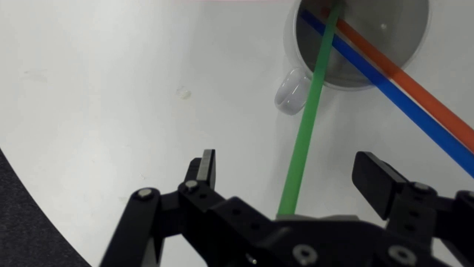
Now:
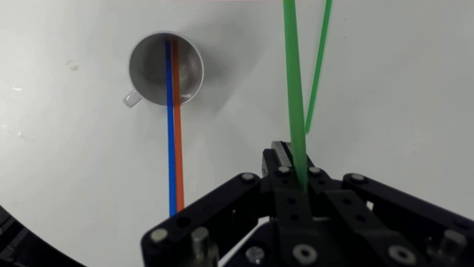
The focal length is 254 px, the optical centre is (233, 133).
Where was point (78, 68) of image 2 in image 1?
[191, 93]
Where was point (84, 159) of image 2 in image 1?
hidden
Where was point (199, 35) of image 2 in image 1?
out of view
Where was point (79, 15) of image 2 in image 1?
[181, 20]
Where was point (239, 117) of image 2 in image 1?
[435, 92]
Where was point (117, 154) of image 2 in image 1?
[261, 199]
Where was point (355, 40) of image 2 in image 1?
out of view
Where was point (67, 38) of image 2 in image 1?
[171, 57]
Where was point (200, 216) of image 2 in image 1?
on the gripper
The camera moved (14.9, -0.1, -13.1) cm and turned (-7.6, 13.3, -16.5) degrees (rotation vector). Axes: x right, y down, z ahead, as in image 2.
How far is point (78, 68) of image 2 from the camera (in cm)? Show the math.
Match in image 1: (191, 93)
Lens distortion: small
With the camera's turn undone = (191, 93) rotated by (7.6, -13.3, 16.5) degrees = (145, 34)
Shift in x = 145 - 78 = 67 px
Pixels from centre = 145 - 233 = -88 px
Depth = (focal length * move right - pixels from centre * move ahead) / shift = (254 * 14.9 - (-88) * (-13.1)) / 67 = (3784.6 - 1152.8) / 67 = 2631.8 / 67 = 39.3 cm
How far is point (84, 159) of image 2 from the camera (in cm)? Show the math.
Match in image 1: hidden, so can't triangulate
Depth by eye: about 44.8 cm
